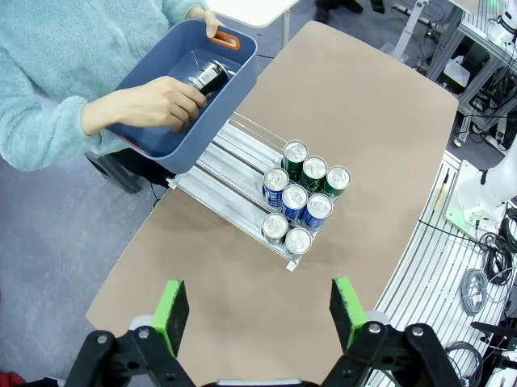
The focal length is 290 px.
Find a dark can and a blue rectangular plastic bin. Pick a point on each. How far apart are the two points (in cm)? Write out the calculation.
Dark can: pixel (315, 165), depth ≈ 58.4 cm
Blue rectangular plastic bin: pixel (186, 48), depth ≈ 56.7 cm
Gap in the image plane ≈ 37.8 cm
Depth gap = 58.4 − 56.7 = 1.7 cm
Straight-line distance = √(gap in the image plane² + depth gap²) = √(37.8² + 1.7²) = 37.8 cm
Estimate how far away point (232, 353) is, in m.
0.612
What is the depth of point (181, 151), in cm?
44.7
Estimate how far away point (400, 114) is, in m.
0.779
